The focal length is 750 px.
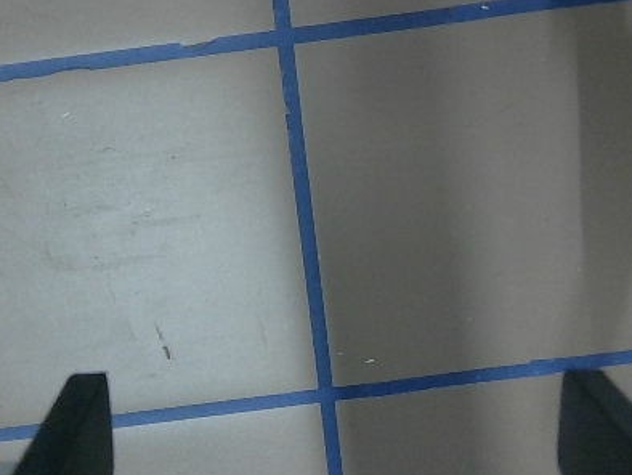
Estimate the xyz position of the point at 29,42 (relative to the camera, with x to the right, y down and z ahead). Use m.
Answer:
(-0.173, -0.118, 0.441)

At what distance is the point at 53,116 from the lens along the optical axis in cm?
45.3

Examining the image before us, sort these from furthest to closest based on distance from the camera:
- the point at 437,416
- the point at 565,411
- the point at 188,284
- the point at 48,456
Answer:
the point at 437,416 > the point at 188,284 > the point at 565,411 > the point at 48,456

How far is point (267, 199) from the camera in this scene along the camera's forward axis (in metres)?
0.475

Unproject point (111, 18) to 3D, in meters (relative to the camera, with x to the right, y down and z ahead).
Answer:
(-0.123, -0.132, 0.441)

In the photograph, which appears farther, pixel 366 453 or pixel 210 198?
pixel 366 453

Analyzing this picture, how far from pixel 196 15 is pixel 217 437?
0.278 m

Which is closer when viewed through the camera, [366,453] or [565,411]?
[565,411]

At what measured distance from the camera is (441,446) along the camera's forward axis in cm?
52.5

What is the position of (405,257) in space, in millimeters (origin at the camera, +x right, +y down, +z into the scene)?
(57, 13, 490)

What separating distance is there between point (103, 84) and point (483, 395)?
32.1 cm

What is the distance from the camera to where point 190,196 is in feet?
1.547

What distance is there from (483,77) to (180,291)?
0.769ft

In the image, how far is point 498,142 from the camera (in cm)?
47.4

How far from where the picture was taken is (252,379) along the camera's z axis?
1.658 ft

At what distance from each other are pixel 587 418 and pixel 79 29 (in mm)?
391

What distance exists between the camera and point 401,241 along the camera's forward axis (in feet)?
1.597

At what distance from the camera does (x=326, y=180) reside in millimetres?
474

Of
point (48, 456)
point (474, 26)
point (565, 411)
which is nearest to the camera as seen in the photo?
point (48, 456)

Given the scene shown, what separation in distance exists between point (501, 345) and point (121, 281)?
0.834ft

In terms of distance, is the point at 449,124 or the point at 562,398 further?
the point at 449,124

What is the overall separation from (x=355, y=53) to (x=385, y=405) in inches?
9.22

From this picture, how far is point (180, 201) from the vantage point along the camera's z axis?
472 millimetres
